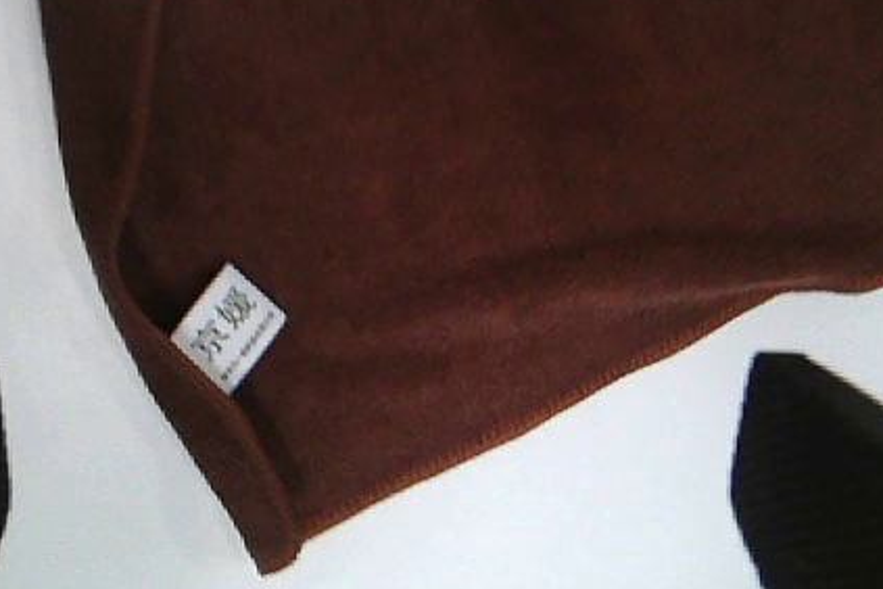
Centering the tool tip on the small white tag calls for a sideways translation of 4.2 cm left.
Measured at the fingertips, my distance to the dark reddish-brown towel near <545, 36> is 23.5 cm.
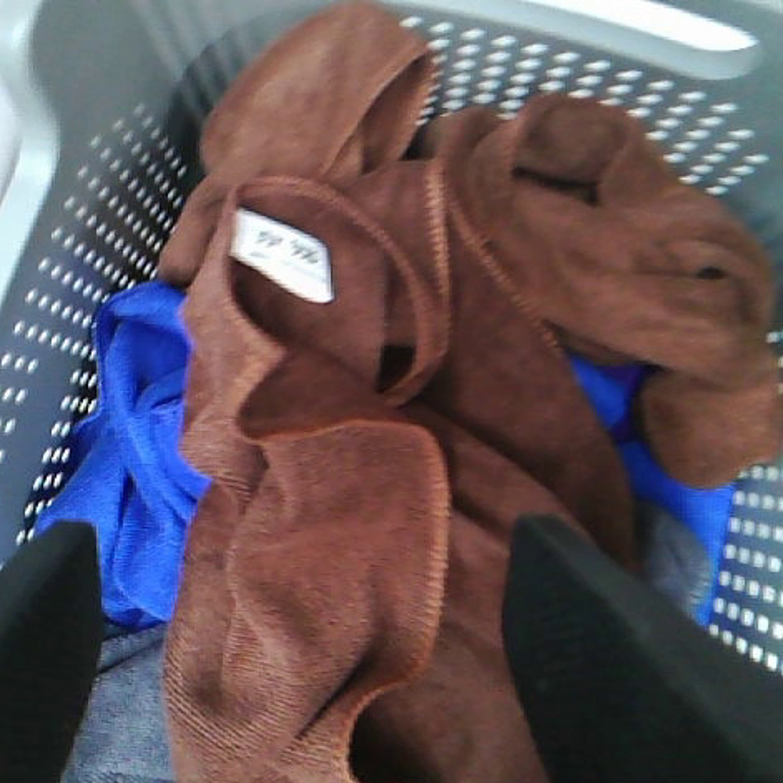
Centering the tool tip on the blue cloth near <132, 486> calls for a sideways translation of 5.9 cm left.
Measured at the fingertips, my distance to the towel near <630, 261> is 19.8 cm.
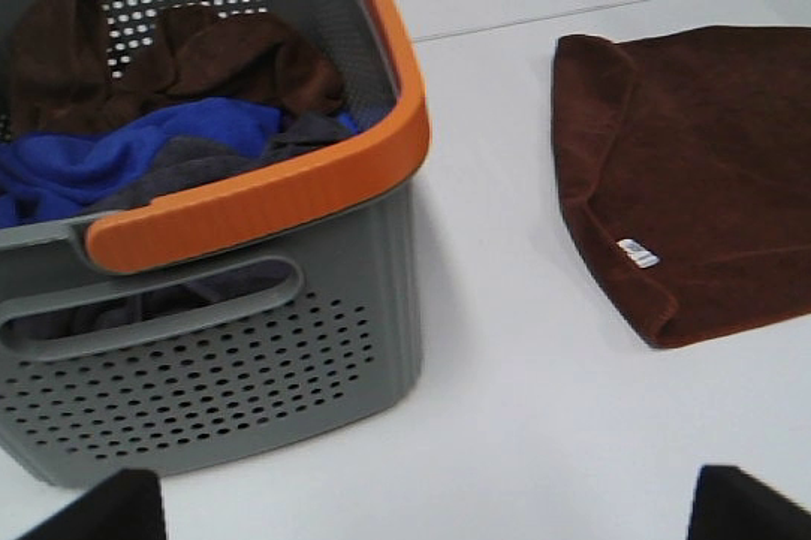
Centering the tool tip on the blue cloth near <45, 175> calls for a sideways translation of 22.3 cm left.
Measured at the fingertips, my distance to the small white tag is 41.7 cm.
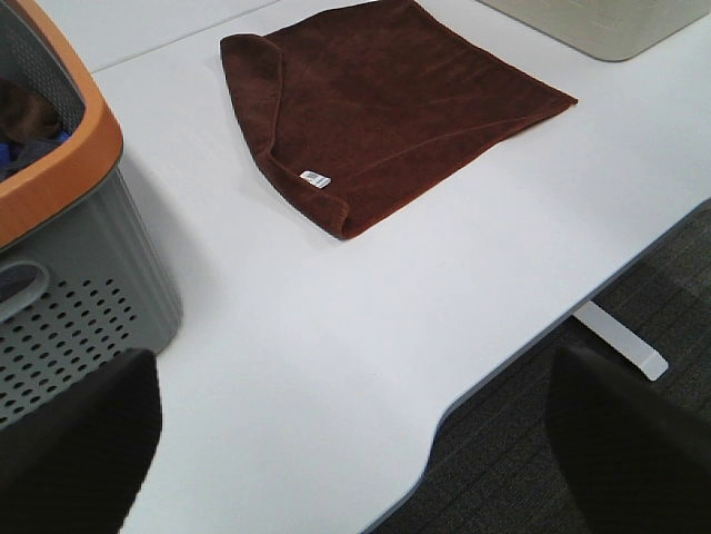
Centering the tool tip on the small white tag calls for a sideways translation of 3.1 cm left.
